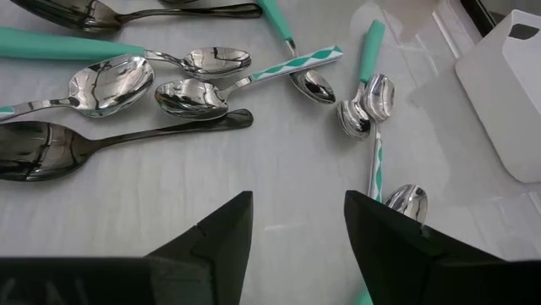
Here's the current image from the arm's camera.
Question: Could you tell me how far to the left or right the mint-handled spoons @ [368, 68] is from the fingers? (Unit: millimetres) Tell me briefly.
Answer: 91 millimetres right.

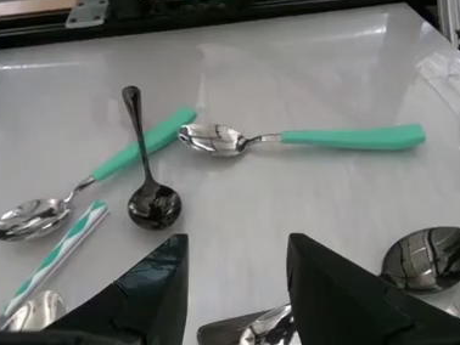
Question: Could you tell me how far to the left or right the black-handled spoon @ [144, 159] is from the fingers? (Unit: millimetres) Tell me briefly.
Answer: 56 millimetres left.

